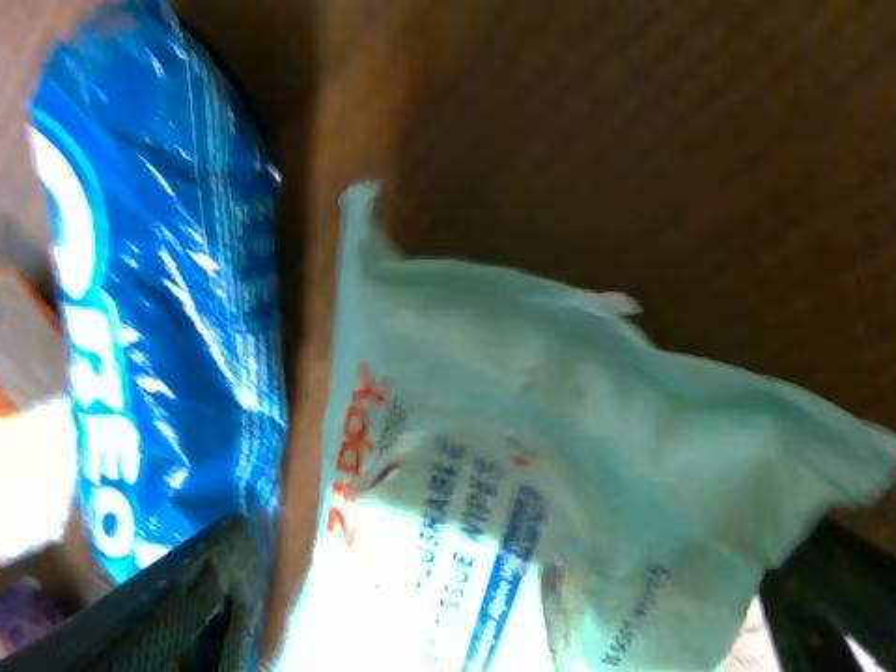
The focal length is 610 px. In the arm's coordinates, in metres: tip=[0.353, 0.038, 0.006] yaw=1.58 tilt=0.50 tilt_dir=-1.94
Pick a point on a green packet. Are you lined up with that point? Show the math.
Green packet: pixel (579, 476)
Going straight down, the gripper lands at: (488, 555)
Gap right in the image: about 0.016 m
Gap up in the image: about 0.021 m
Image right, in the arm's axes = (cos(yaw), sin(yaw)) = (cos(1.58), sin(1.58)) = (-0.009, 1.000)
Image up, in the arm's axes = (-sin(yaw), cos(yaw)) = (-1.000, -0.009)
Move = gap right * image right + gap up * image up = 0.016 * (-0.009, 1.000) + 0.021 * (-1.000, -0.009) = (-0.021, 0.016) m
Goal = tip + move = (0.353, 0.038) + (-0.021, 0.016) = (0.332, 0.054) m
Length of the move = sqrt((-0.021)^2 + 0.016^2) = 0.026 m
Lined up (within 0.02 m)? 0.026 >= 0.02, so no
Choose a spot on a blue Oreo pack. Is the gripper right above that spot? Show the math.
Blue Oreo pack: pixel (152, 167)
Going straight down, the gripper lands at: (488, 555)
Gap right in the image: about -0.055 m
Gap up in the image: about 0.059 m
Image right, in the arm's axes = (cos(yaw), sin(yaw)) = (cos(1.58), sin(1.58)) = (-0.009, 1.000)
Image up, in the arm's axes = (-sin(yaw), cos(yaw)) = (-1.000, -0.009)
Move = gap right * image right + gap up * image up = -0.055 * (-0.009, 1.000) + 0.059 * (-1.000, -0.009) = (-0.059, -0.056) m
Goal = tip + move = (0.353, 0.038) + (-0.059, -0.056) = (0.294, -0.018) m
Length of the move = sqrt((-0.059)^2 + (-0.056)^2) = 0.081 m
Lined up (within 0.02 m)? 0.081 >= 0.02, so no
